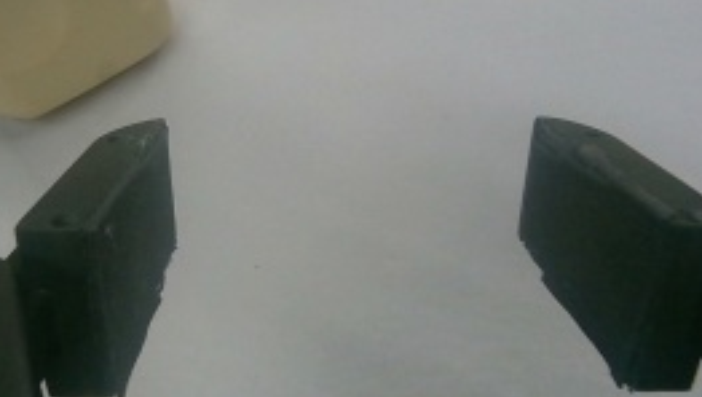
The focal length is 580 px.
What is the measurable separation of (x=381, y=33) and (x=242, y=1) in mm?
63

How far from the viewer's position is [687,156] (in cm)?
19.3

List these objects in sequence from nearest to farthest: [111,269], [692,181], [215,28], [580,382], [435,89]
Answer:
[111,269], [580,382], [692,181], [435,89], [215,28]

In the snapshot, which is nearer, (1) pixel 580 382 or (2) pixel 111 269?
(2) pixel 111 269

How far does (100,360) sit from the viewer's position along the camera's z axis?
73 mm

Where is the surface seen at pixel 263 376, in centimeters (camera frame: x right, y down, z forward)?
(-2.4, 4.9, 16.3)

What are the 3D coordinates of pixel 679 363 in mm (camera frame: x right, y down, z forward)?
(43, 22, 82)

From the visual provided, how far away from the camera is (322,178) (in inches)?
7.68

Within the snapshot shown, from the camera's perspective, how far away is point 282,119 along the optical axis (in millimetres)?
209

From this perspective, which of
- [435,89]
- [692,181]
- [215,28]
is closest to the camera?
[692,181]

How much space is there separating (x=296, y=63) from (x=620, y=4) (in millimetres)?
128

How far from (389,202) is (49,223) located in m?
0.13

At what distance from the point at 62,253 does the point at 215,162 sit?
5.27 inches

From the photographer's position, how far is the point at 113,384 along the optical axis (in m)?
0.07

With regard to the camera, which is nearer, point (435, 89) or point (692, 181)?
point (692, 181)

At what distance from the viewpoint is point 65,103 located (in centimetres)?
21.8

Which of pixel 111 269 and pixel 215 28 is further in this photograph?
pixel 215 28

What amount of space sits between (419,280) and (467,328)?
19mm

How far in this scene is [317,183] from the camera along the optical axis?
19.4cm

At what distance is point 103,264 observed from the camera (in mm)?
71

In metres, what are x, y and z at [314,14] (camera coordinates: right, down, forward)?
(-0.015, -0.076, 0.236)

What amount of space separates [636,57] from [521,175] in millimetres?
69

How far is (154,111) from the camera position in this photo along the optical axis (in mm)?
214
